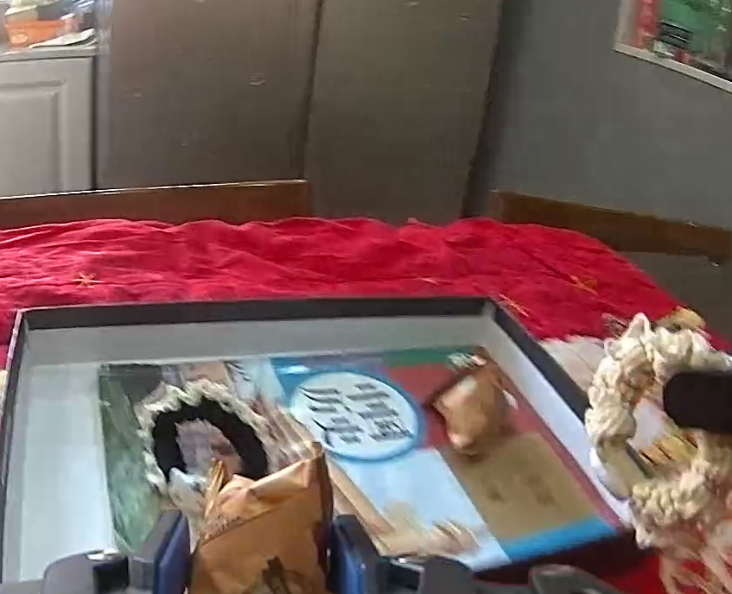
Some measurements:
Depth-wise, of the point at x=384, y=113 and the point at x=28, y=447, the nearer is the point at x=28, y=447.
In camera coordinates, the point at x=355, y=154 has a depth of 148 centimeters.
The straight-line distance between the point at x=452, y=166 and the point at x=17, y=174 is 113 centimeters.
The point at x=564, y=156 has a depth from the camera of 144 centimeters.
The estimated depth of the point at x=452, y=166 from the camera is 161 centimeters.
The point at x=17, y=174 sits 150 centimeters from the camera.
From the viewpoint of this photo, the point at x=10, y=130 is 143 centimeters away.
